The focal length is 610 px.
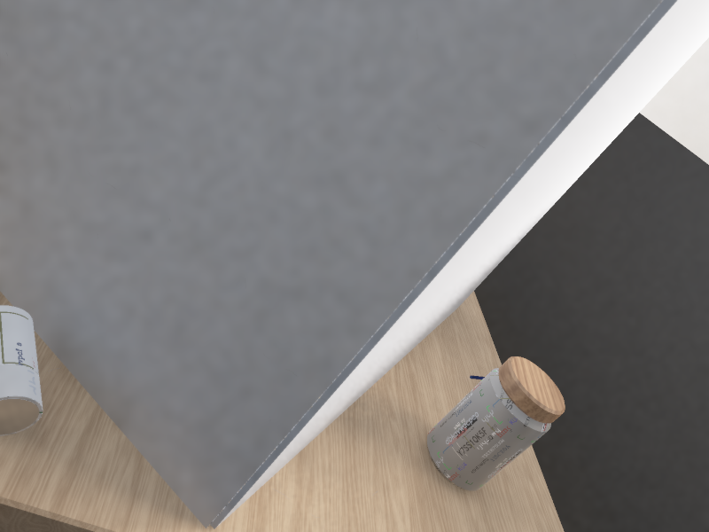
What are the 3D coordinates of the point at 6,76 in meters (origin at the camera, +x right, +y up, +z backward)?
(-0.192, 0.105, -0.335)

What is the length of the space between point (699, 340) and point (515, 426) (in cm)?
36.8

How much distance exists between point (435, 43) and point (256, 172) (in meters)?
0.098

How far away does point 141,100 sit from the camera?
29.8 centimetres

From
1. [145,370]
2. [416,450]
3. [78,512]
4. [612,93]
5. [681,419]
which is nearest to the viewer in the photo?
[612,93]

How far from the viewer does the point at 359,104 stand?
24.9 cm

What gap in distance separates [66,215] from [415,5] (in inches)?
8.79

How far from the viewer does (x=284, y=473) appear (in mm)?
399

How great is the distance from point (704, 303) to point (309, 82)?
639mm

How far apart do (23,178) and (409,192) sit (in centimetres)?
23.4

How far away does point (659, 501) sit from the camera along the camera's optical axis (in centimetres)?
64.8

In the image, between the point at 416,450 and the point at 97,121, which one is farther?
the point at 416,450

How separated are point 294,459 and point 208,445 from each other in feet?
0.341

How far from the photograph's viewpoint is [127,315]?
0.331 meters

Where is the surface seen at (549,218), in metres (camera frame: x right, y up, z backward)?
(0.338, 0.082, -1.054)

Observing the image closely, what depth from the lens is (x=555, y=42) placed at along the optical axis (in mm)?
213

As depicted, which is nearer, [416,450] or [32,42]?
[32,42]

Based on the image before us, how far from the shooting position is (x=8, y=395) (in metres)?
0.291

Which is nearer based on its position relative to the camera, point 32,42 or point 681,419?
point 32,42

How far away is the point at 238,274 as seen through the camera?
0.292 metres

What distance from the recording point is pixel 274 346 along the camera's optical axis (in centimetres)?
29.2

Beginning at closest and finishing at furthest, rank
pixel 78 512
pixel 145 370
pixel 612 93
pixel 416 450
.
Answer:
pixel 612 93
pixel 78 512
pixel 145 370
pixel 416 450

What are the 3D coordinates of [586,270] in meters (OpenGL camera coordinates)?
(0.349, -0.007, -0.912)
